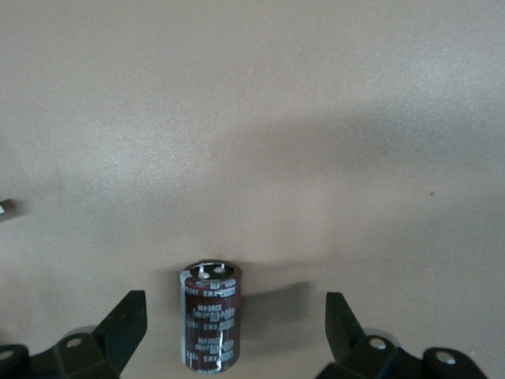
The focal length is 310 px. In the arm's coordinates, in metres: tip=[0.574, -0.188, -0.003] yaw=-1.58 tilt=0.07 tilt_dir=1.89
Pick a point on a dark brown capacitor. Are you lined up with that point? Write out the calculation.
Dark brown capacitor: pixel (212, 320)
Where the gripper would land: (235, 308)
Offset right in the image: about -0.007 m
Offset up in the image: about 0.008 m (measured parallel to the ground, though from here the point appears below the landing spot)
Image right, in the arm's axes = (cos(yaw), sin(yaw)) = (cos(-1.58), sin(-1.58)) = (-0.009, -1.000)
Image up, in the arm's axes = (-sin(yaw), cos(yaw)) = (1.000, -0.009)
Move = offset right * image right + offset up * image up = -0.007 * (-0.009, -1.000) + 0.008 * (1.000, -0.009) = (0.008, 0.007) m
Goal = tip + move = (0.574, -0.188) + (0.008, 0.007) = (0.582, -0.181) m
Length of the move = sqrt(0.008^2 + 0.007^2) = 0.011 m
Lined up (within 0.02 m)? 0.011 < 0.02, so yes
